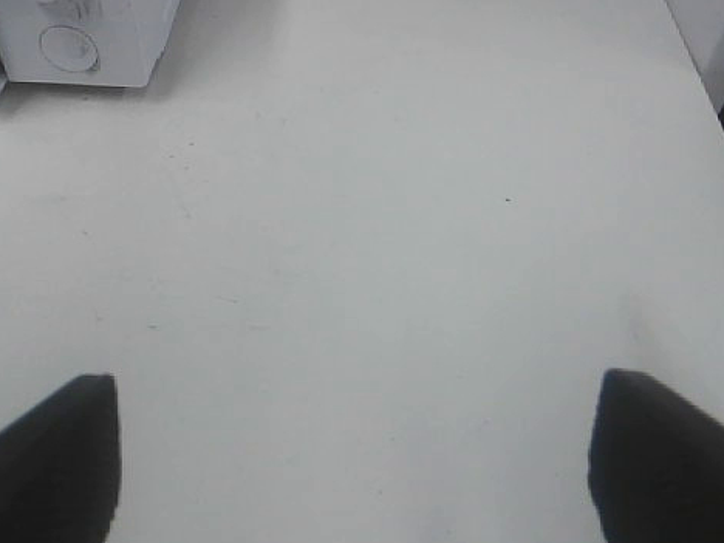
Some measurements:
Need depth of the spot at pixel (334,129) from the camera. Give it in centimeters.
The spot at pixel (334,129) sits about 52.1 cm away.

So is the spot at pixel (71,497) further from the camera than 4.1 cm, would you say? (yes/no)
Yes.

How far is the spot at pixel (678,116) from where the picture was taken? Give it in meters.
The camera is 0.549 m from the spot at pixel (678,116).

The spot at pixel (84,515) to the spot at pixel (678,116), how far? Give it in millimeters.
Estimated: 534 mm.

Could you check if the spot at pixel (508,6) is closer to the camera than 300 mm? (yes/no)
No.

